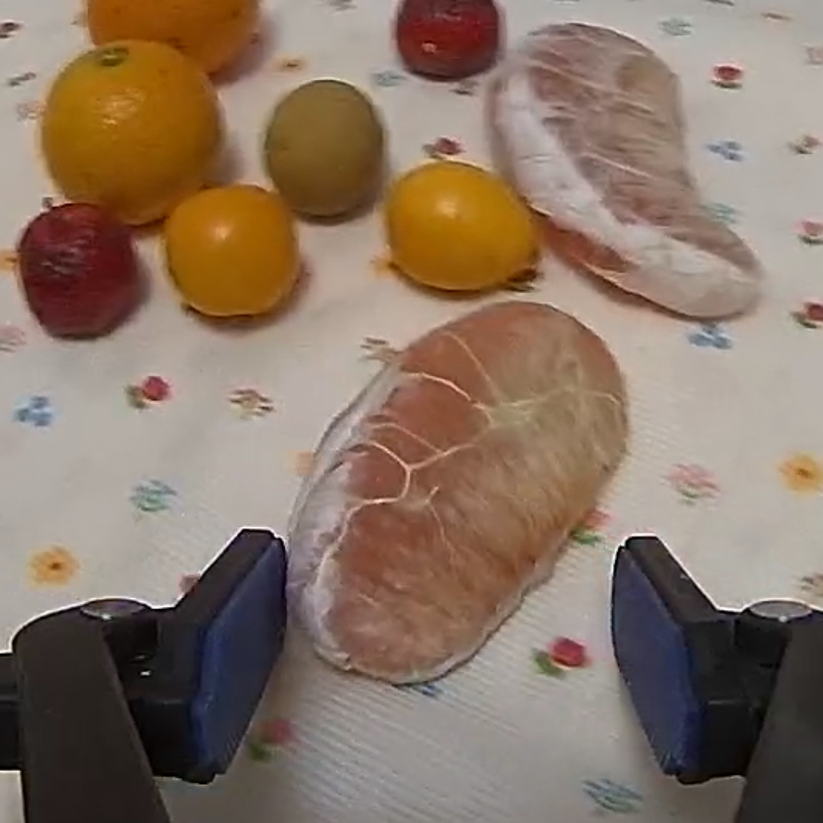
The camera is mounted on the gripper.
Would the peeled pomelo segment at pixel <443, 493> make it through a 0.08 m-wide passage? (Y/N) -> Y
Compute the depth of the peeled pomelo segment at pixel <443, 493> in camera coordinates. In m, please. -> 0.149 m
